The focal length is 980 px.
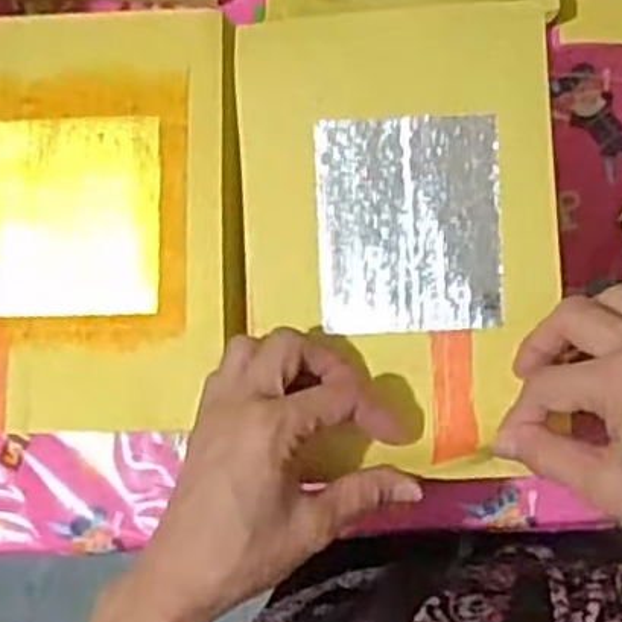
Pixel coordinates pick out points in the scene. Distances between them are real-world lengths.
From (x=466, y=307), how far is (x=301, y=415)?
0.342 ft

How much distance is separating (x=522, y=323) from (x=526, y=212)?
55mm

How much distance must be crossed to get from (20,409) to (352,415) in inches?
7.71

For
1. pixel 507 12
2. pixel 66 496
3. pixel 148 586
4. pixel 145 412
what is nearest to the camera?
pixel 148 586

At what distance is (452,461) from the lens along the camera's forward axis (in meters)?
0.461

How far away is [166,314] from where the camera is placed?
536 mm

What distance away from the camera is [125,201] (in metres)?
0.541

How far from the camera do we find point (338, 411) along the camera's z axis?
43.8cm

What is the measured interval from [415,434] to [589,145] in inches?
8.94

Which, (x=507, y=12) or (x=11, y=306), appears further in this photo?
(x=11, y=306)

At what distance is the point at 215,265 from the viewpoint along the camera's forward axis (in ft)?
1.733

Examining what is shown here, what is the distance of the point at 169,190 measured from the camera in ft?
1.760

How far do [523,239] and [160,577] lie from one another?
0.745ft

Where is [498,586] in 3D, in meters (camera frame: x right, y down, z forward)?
(0.096, 0.142, 0.506)

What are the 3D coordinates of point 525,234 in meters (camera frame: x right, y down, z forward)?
(0.105, -0.037, 0.475)

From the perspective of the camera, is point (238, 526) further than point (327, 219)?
No

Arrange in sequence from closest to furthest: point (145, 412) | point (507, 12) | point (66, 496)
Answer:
point (507, 12)
point (145, 412)
point (66, 496)

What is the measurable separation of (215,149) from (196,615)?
244 mm

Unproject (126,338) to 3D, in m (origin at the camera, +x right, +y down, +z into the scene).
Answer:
(-0.097, 0.014, 0.536)

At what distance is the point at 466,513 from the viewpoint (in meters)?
0.575

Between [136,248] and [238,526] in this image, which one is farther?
[136,248]

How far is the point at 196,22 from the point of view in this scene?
0.534m

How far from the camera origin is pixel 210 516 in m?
0.416
